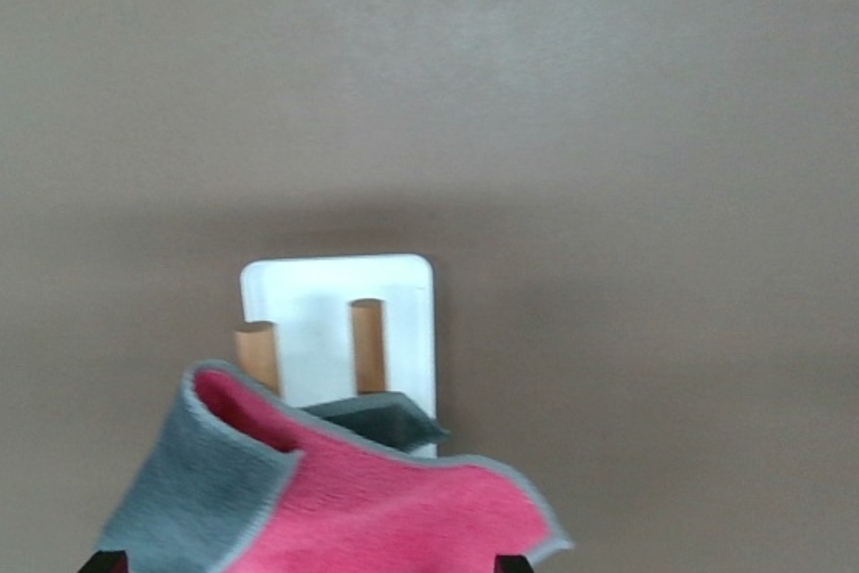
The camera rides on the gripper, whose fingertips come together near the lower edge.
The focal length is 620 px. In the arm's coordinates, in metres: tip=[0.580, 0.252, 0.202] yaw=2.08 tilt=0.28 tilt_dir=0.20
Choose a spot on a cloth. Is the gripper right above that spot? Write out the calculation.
Cloth: pixel (348, 541)
Going straight down, the gripper lands at: (339, 440)
Error right in the picture ≈ 0.001 m
Error up in the picture ≈ -0.049 m
Picture right, in the arm's axes = (cos(yaw), sin(yaw)) = (cos(2.08), sin(2.08)) = (-0.487, 0.873)
Picture up, in the arm's axes = (-sin(yaw), cos(yaw)) = (-0.873, -0.487)
Move = error right × picture right + error up × picture up = 0.001 × (-0.487, 0.873) + (-0.049) × (-0.873, -0.487) = (0.042, 0.025) m
Goal = tip + move = (0.580, 0.252) + (0.042, 0.025) = (0.622, 0.277) m
Length of the move = √(0.042² + 0.025²) = 0.049 m
Lined up (within 0.02 m)? 0.049 ≥ 0.02, so no
